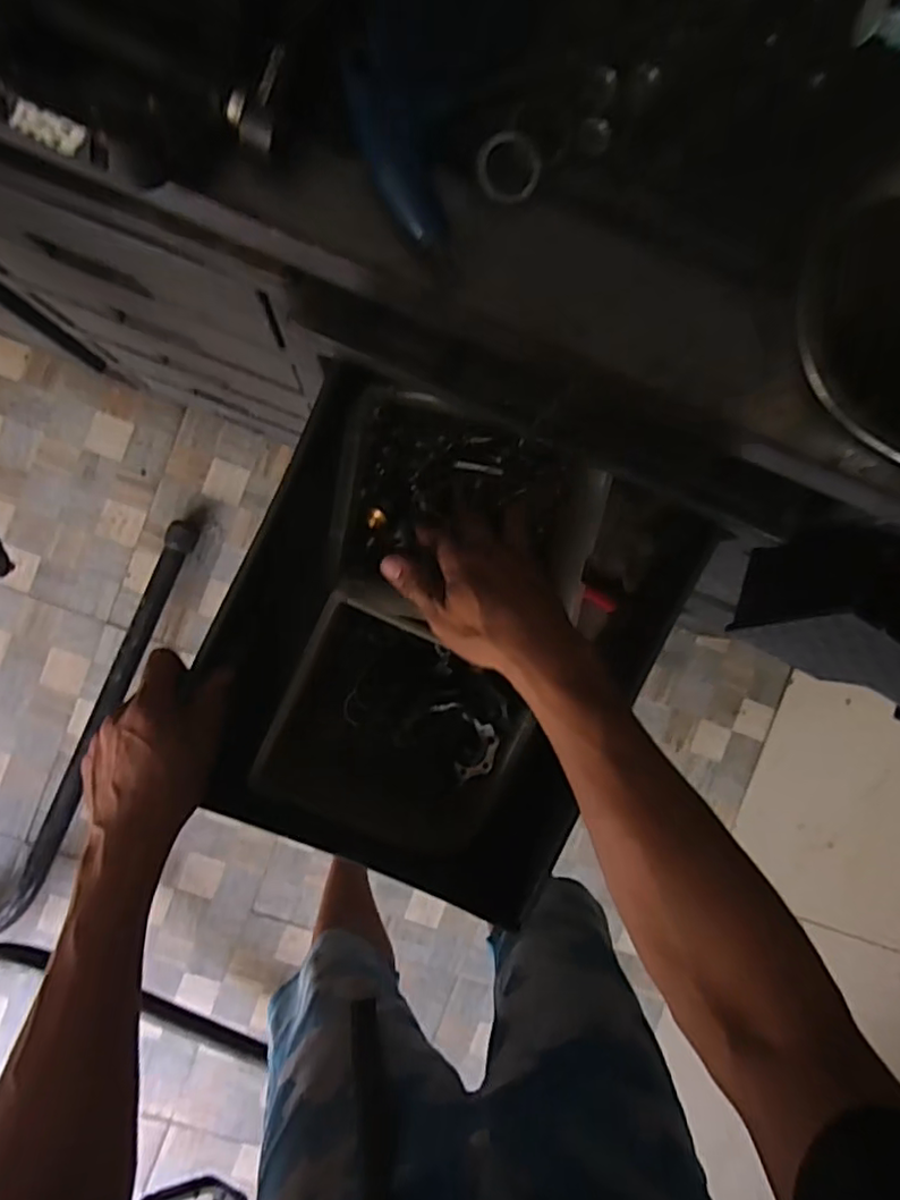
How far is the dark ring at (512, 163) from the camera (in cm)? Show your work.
Endpoints: (508, 130), (508, 205)
Actual size ≈ 3.5 cm
Size in the image = 205 − 130 = 75 px
Focal length ≈ 660 px
Depth = focal length × actual size / size in the image = 660 × 3.5 / 75 = 30.8 cm
